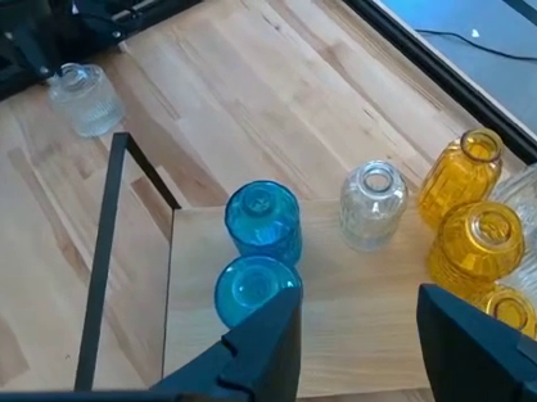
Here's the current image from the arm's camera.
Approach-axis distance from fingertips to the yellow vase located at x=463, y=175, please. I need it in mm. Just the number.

263

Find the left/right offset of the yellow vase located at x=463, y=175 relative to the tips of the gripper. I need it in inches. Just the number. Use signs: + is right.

+4.4

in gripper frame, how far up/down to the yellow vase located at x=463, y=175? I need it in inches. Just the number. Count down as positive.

+1.0

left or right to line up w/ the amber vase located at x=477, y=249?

right

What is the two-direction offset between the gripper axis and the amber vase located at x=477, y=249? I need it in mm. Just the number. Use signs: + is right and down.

(+111, +73)

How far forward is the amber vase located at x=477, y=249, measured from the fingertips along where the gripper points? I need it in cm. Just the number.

20.7

